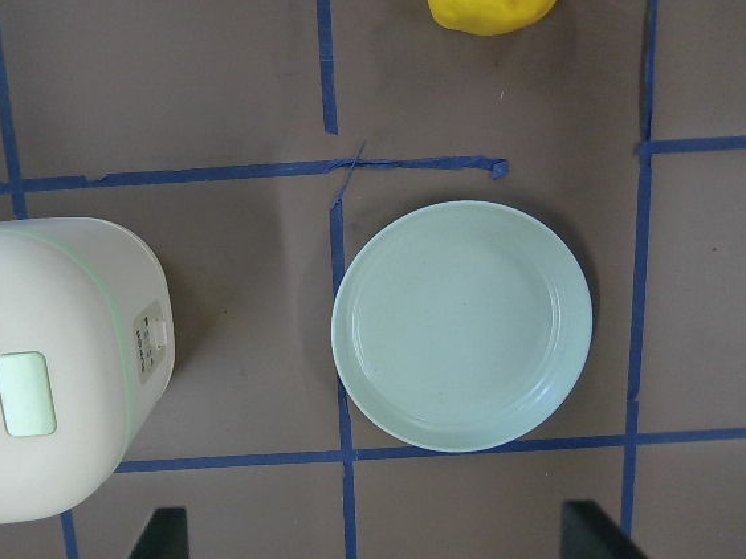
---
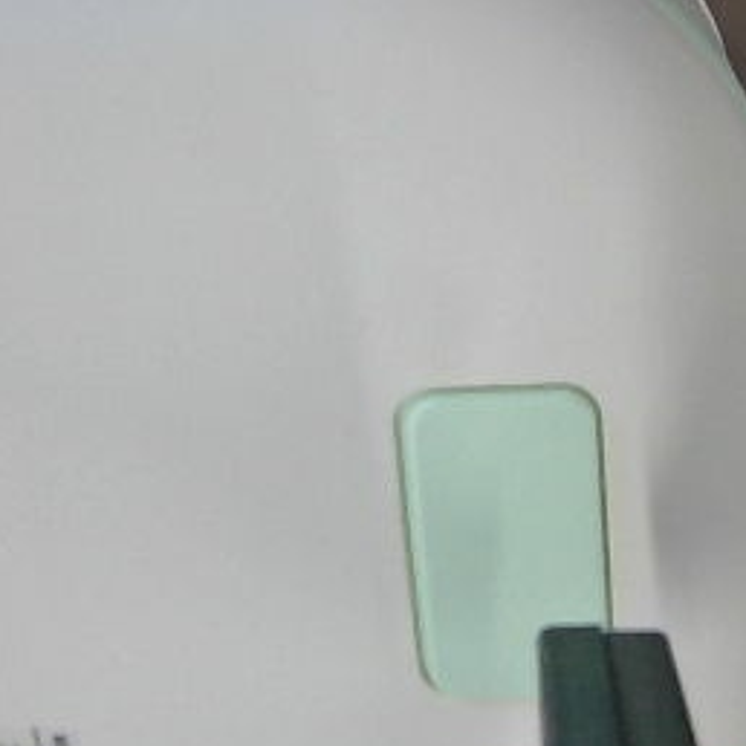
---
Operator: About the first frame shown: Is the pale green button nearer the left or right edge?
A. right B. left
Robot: B
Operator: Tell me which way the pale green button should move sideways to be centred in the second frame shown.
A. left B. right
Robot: A
